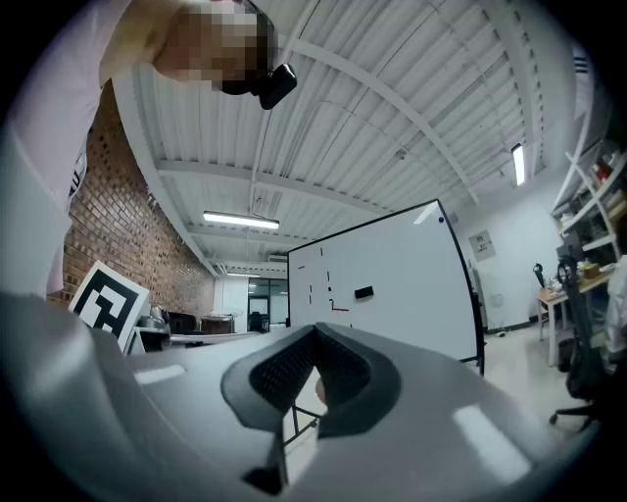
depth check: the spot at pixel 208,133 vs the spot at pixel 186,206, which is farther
The spot at pixel 186,206

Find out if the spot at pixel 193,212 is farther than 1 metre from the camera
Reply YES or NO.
YES

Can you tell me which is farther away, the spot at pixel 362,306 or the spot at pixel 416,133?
The spot at pixel 416,133

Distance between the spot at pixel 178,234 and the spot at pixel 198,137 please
~2.28 metres

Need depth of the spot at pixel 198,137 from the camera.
~1.18 metres

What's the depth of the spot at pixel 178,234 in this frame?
~2.50 metres

